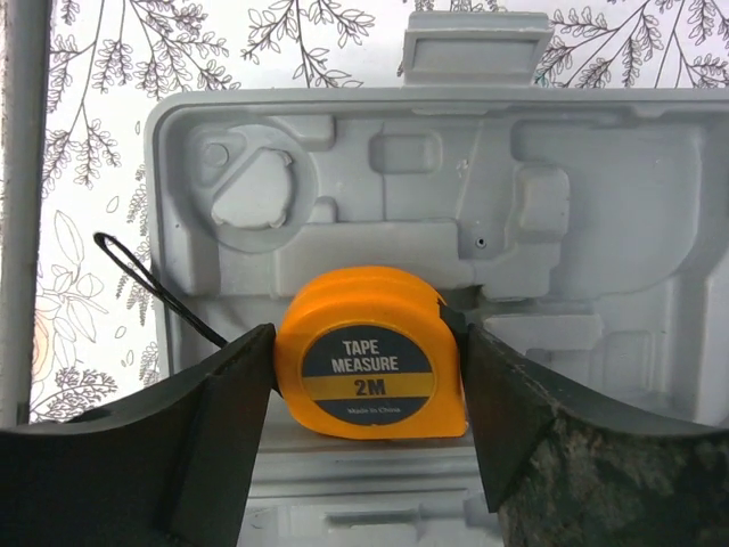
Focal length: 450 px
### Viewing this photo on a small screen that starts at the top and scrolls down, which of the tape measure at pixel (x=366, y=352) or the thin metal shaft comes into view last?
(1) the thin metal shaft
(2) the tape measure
(2)

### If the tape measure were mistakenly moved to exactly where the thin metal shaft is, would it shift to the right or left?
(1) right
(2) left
(2)

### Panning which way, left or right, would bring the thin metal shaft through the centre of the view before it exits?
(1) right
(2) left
(2)

